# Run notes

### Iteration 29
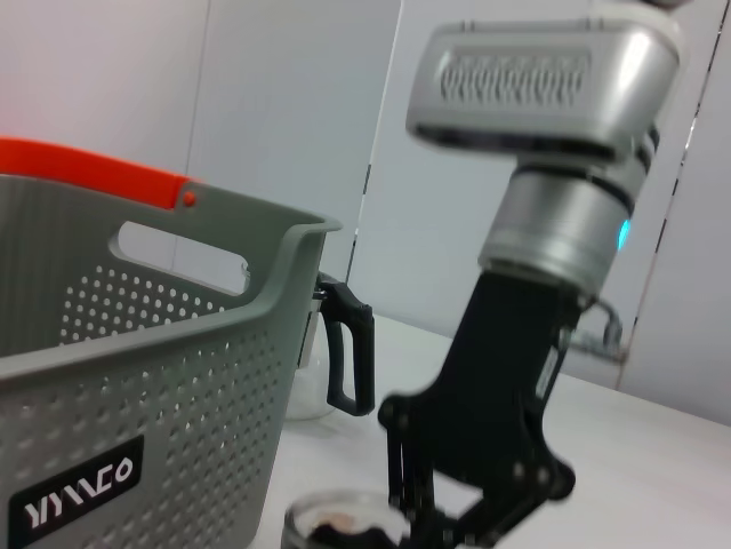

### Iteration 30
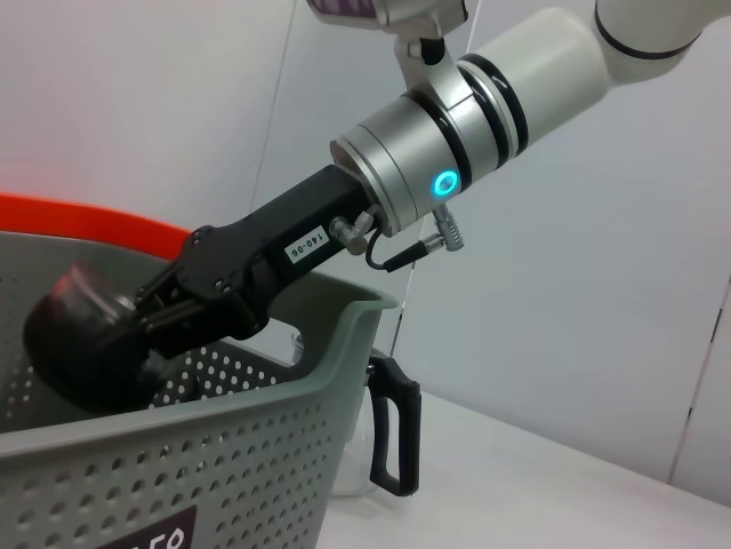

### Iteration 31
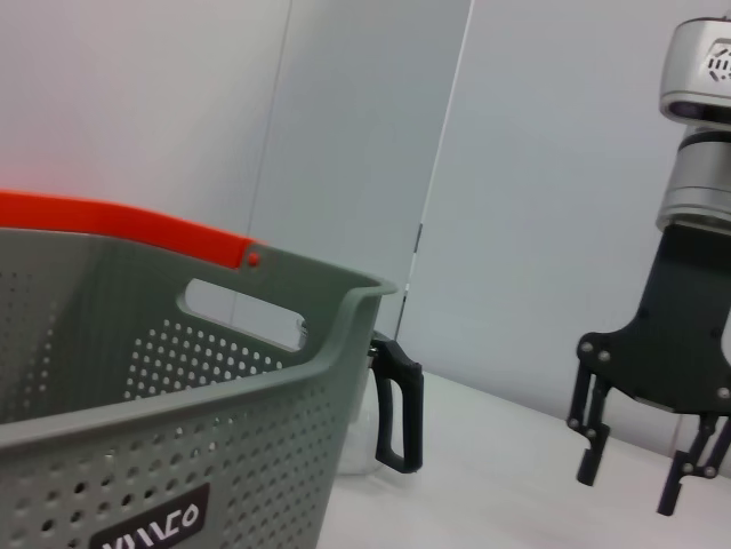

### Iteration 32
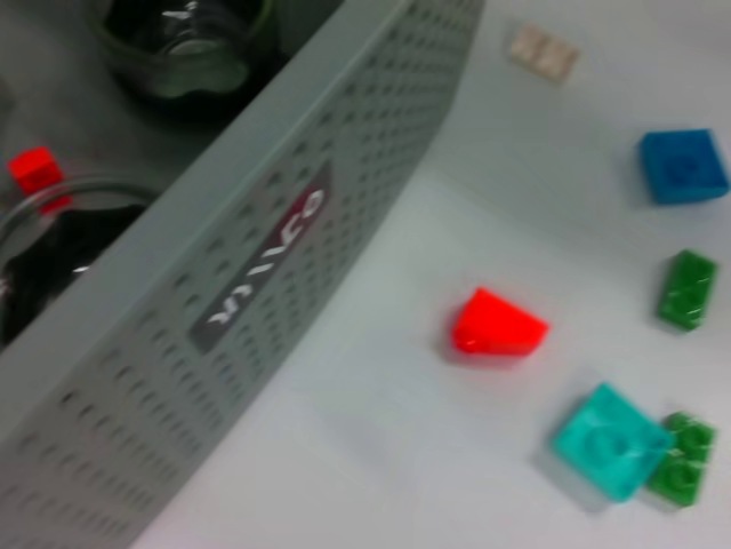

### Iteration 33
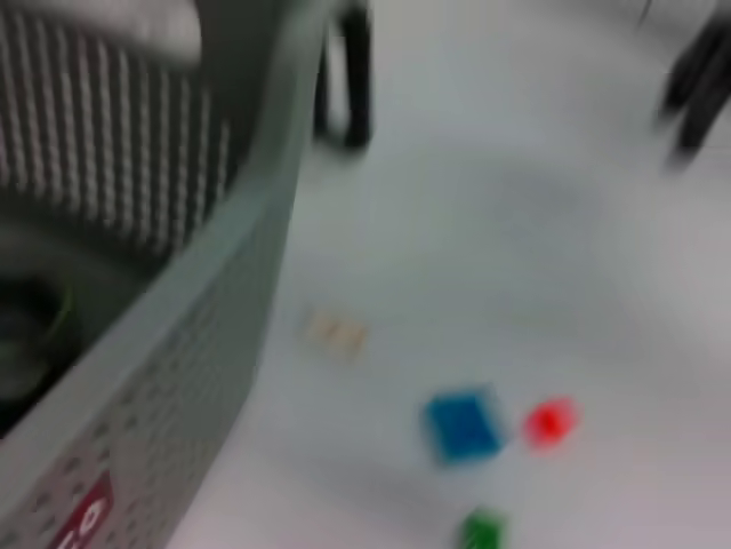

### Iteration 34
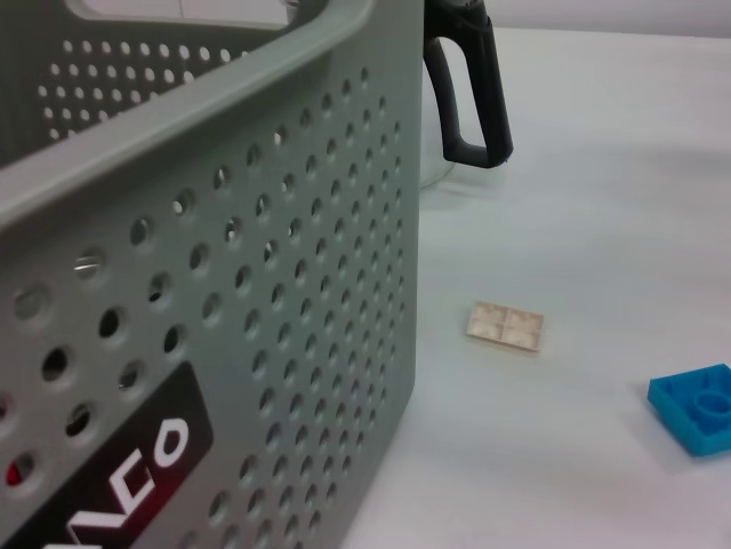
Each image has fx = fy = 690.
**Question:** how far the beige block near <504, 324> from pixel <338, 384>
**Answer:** 13.6 centimeters

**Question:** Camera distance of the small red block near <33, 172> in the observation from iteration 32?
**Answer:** 28.1 centimeters

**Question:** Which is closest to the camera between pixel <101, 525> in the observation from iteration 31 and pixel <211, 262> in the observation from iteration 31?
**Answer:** pixel <101, 525> in the observation from iteration 31

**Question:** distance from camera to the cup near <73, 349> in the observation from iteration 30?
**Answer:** 32.8 centimeters

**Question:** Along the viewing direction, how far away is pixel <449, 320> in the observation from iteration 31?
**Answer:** 99.3 centimeters

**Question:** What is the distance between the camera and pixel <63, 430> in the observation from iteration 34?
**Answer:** 9.8 centimeters

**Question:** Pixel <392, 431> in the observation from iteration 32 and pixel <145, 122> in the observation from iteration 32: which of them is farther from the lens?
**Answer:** pixel <145, 122> in the observation from iteration 32

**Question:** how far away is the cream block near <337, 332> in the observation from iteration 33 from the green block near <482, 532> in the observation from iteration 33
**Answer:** 12.9 centimeters

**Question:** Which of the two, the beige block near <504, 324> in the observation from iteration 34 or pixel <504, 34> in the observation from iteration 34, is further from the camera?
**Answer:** pixel <504, 34> in the observation from iteration 34

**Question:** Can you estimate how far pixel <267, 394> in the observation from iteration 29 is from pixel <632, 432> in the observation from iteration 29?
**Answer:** 50.2 centimeters

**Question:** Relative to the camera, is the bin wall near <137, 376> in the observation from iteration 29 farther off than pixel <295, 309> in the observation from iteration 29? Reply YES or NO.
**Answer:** NO

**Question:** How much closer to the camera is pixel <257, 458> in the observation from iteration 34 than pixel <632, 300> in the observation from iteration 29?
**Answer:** 69.5 centimeters

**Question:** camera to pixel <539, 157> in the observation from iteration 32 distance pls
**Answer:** 32.1 centimeters

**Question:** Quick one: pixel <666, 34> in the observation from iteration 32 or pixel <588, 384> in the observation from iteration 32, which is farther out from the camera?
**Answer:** pixel <666, 34> in the observation from iteration 32

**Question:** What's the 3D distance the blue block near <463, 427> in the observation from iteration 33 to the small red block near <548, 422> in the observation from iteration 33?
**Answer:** 5.1 centimeters

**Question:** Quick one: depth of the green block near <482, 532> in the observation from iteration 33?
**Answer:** 31.4 centimeters

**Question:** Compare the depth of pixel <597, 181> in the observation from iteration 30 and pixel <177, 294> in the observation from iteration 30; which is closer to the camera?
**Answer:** pixel <177, 294> in the observation from iteration 30

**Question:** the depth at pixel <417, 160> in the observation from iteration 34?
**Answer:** 21.7 centimeters

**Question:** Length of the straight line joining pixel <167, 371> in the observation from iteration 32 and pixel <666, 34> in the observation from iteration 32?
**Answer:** 31.5 centimeters

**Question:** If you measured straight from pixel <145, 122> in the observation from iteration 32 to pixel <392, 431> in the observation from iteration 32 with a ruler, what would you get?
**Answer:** 17.4 centimeters

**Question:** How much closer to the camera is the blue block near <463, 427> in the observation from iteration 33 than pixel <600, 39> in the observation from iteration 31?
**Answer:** 51.3 centimeters

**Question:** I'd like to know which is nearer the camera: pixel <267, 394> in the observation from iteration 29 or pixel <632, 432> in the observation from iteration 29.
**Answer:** pixel <267, 394> in the observation from iteration 29

